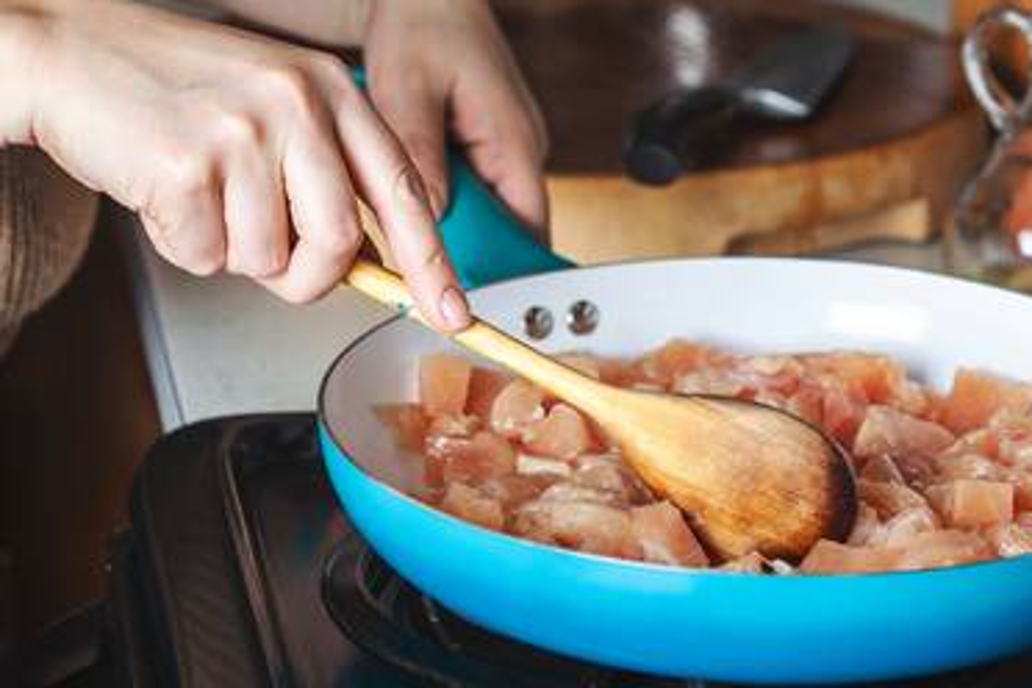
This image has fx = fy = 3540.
Please estimate how far point column 547, row 20 lies from the raw chicken piece located at column 578, row 525. In millimeters, please. Leave out the unit.
666
Point column 453, row 206 or the raw chicken piece located at column 578, row 525, which one's closer?
raw chicken piece located at column 578, row 525
How far away does point column 434, row 550 sit from the point where this was shot, in millimeters? Leave out the unit.
1132
